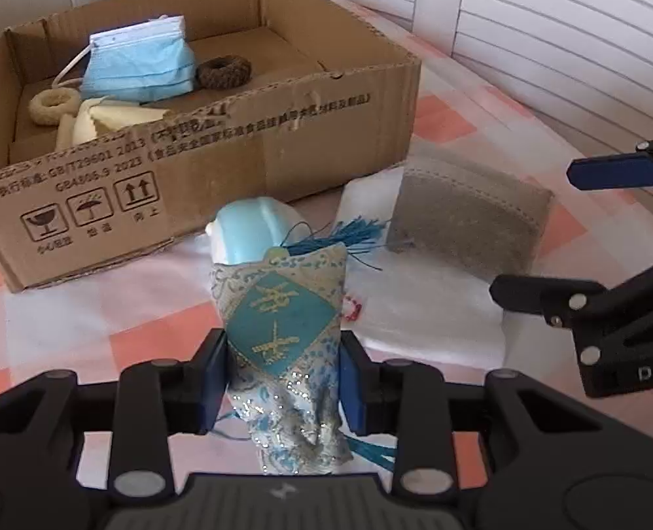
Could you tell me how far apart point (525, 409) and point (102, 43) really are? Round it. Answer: 37 centimetres or so.
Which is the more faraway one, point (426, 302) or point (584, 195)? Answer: My answer is point (584, 195).
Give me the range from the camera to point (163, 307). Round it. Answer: 23 centimetres, roughly.
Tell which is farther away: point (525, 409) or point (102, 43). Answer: Point (102, 43) is further away.
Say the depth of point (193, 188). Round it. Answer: Looks like 24 centimetres.
